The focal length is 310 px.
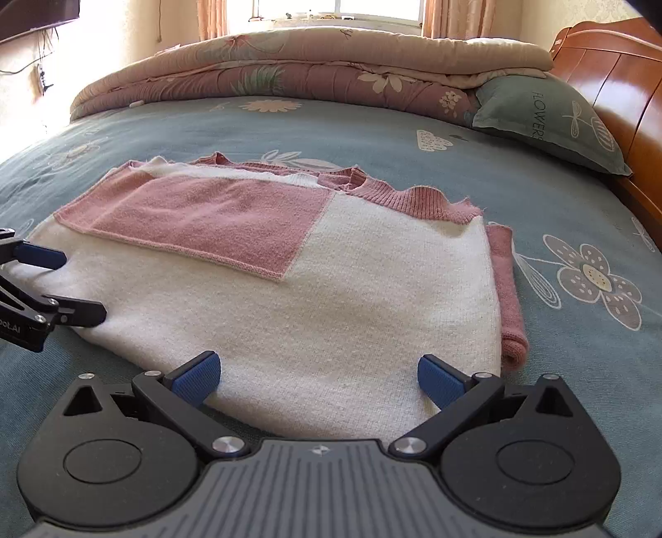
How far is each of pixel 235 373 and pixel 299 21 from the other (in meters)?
2.648

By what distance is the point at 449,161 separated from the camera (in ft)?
1.379

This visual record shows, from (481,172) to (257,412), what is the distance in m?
0.447

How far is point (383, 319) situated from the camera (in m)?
0.162

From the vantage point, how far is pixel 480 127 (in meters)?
0.590

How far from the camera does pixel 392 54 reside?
0.644m

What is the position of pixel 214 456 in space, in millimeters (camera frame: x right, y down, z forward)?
(-22, 36, 55)

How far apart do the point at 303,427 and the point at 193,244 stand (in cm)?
15.6

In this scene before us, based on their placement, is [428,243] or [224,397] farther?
[428,243]

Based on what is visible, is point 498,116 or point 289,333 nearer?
point 289,333

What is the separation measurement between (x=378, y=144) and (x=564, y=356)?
0.398 meters

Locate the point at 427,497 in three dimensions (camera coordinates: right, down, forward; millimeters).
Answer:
(19, 37, 42)

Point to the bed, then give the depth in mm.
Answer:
[372,124], 550 mm

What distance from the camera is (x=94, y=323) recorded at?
6.18 inches

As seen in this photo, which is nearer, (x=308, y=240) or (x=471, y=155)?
(x=308, y=240)

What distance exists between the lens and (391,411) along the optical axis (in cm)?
12.6

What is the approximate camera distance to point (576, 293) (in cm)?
21.8

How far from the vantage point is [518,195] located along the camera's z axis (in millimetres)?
360
